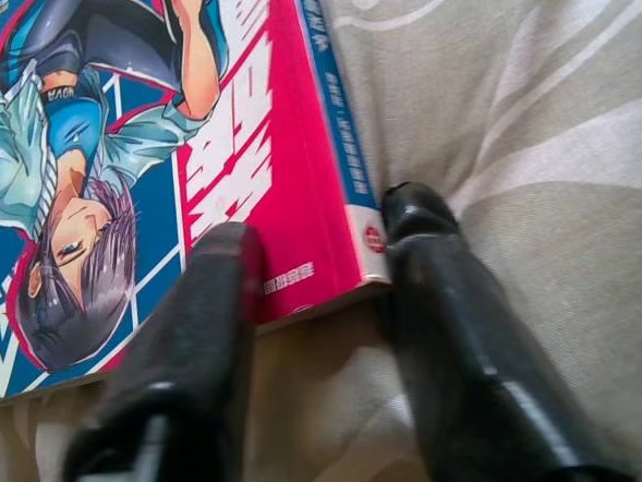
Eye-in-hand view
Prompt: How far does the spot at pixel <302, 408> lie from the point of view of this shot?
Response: 9 cm

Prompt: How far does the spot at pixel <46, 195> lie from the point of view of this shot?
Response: 14 cm

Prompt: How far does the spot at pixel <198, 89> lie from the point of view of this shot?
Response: 12 cm

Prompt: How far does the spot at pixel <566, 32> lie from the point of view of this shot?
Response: 9 cm

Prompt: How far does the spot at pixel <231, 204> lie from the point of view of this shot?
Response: 11 cm

